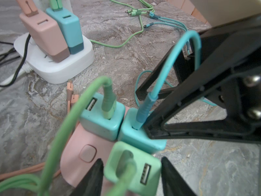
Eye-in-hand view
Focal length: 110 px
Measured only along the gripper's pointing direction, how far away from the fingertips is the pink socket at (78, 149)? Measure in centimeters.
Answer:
1.5cm.
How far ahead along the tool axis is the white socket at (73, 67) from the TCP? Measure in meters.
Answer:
Roughly 0.123m.
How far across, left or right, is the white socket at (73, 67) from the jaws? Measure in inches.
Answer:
3.7in to the left, roughly.
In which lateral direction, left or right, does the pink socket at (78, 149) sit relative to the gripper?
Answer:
Hmm, left.
